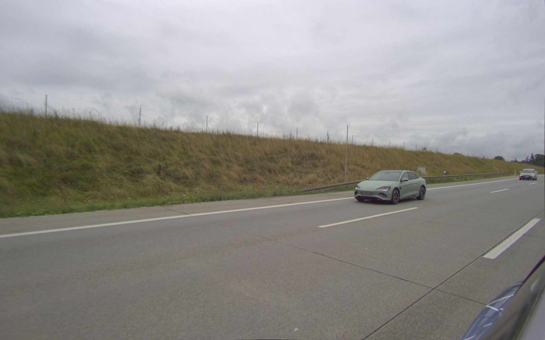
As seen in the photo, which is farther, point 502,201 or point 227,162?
point 227,162

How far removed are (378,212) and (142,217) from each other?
767cm

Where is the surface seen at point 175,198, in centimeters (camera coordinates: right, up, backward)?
(-436, -143, -1316)

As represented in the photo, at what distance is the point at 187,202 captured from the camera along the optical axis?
12.7 meters

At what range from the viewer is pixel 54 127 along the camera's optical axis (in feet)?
51.2

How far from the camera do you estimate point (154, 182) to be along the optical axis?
15.2 m

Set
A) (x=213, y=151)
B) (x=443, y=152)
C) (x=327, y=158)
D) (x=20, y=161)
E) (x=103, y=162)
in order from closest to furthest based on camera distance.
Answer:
1. (x=20, y=161)
2. (x=103, y=162)
3. (x=213, y=151)
4. (x=327, y=158)
5. (x=443, y=152)

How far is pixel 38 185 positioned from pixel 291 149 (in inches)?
725

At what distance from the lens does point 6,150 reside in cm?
1305

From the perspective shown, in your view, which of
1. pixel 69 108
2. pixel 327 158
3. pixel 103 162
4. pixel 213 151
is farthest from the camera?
pixel 327 158

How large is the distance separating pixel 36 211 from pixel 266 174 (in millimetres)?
14037

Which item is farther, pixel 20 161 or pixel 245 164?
pixel 245 164

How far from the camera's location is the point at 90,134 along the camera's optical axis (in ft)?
53.8

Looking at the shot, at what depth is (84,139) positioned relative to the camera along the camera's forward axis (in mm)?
15673

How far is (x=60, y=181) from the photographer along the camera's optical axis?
13.0 metres

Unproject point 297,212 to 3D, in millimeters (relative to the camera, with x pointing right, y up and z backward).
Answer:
(994, -1515, -9748)

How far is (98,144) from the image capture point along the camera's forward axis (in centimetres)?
1598

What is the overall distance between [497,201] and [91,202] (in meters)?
18.6

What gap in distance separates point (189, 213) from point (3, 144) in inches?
441

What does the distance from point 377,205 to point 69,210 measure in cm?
1196

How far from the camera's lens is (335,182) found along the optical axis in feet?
69.7

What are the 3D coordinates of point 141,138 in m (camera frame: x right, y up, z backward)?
(-8.19, 1.77, -18.16)
